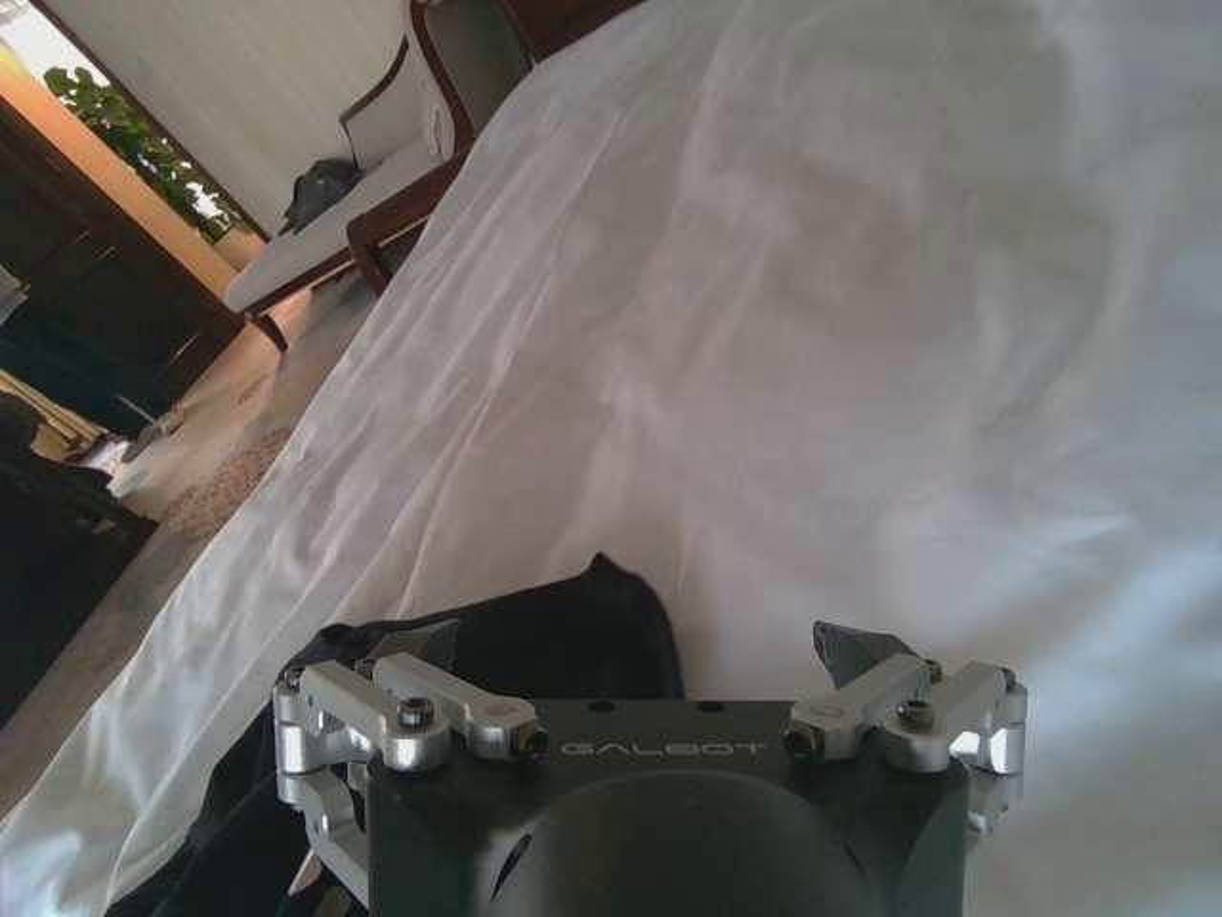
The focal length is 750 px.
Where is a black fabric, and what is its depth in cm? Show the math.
Position in the image: (329, 180)
Opposite edges: (285, 214), (349, 163)
Size in the image = √((349 − 285)² + (214 − 163)²) = 82 px
Real size ≈ 39.7 cm
Depth = focal length × real size / size in the image = 750 × 39.7 / 82 = 363.1 cm
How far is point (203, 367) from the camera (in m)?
4.481
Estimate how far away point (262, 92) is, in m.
3.470
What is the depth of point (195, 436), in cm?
356.3
